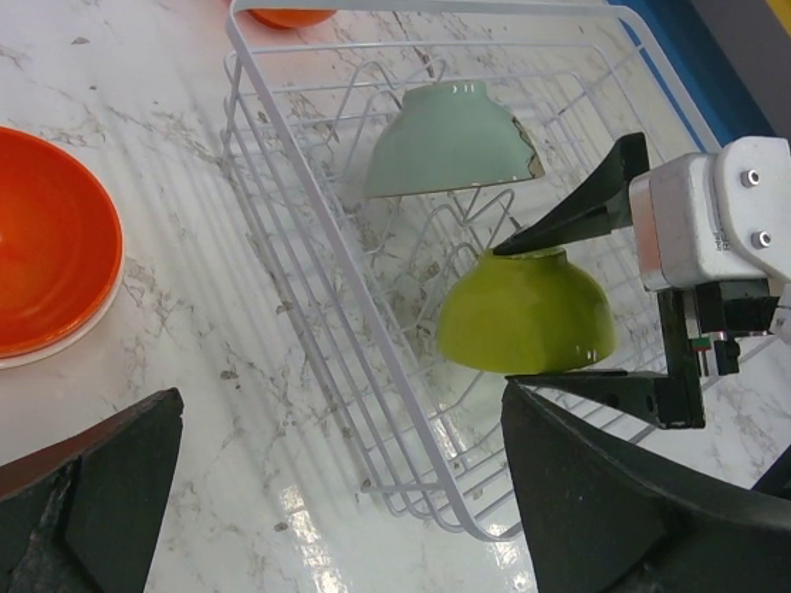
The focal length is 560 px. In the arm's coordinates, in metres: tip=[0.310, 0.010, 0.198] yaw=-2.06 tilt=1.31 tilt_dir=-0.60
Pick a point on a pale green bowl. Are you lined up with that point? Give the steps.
Pale green bowl: pixel (445, 138)
Where the gripper would land if lowered vertically: (213, 488)
Offset right in the image: about 0.099 m
Offset up in the image: about 0.191 m
Image right, in the arm's axes = (cos(yaw), sin(yaw)) = (cos(-2.06), sin(-2.06)) = (-0.470, -0.883)
Image up, in the arm's axes = (-sin(yaw), cos(yaw)) = (0.883, -0.470)
Move = offset right * image right + offset up * image up = 0.099 * (-0.470, -0.883) + 0.191 * (0.883, -0.470) = (0.122, -0.177) m
Target = tip + move = (0.310, 0.010) + (0.122, -0.177) = (0.432, -0.167) m
Distance to move = sqrt(0.122^2 + (-0.177)^2) = 0.215 m
Lined up (within 0.02 m)? 0.215 >= 0.02, so no
